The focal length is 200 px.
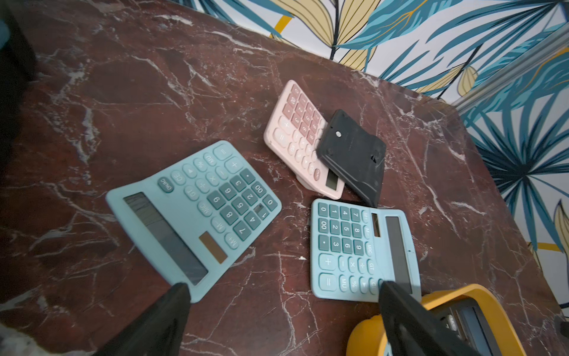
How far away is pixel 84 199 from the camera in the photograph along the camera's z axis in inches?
7.77

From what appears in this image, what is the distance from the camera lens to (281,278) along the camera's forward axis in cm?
24.1

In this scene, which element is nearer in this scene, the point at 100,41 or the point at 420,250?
the point at 100,41

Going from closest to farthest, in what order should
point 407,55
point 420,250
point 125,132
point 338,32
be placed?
1. point 125,132
2. point 420,250
3. point 338,32
4. point 407,55

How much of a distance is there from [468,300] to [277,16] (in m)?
0.575

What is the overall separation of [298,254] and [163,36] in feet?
1.219

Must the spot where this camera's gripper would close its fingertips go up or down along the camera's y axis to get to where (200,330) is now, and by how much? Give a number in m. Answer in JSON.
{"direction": "down", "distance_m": 0.089}

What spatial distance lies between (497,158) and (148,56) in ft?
3.024

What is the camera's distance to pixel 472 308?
287 millimetres

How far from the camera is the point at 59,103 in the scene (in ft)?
0.723

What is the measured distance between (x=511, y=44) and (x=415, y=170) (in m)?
0.464

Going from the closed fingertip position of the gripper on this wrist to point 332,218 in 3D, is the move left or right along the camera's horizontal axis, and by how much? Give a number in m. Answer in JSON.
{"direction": "right", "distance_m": 0.069}

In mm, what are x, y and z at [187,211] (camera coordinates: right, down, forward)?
(-100, 33, 206)

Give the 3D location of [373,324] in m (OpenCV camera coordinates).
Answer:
(0.098, 0.152, 0.219)

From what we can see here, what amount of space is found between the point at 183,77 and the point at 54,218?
21.7 cm

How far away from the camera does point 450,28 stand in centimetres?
47.9

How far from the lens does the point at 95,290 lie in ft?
0.576

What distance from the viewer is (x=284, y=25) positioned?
432 millimetres

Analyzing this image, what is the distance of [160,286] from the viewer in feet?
0.638

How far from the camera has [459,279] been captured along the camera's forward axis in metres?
0.359

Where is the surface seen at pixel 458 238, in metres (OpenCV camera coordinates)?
(0.355, 0.116, 0.403)

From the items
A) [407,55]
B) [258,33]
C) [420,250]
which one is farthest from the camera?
[407,55]

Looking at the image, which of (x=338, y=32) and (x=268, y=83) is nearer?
(x=268, y=83)

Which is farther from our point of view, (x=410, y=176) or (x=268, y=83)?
(x=410, y=176)

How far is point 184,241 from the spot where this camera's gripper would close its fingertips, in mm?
134

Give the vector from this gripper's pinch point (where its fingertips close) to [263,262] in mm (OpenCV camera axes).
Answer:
(-25, 46, 145)

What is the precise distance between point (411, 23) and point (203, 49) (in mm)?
469
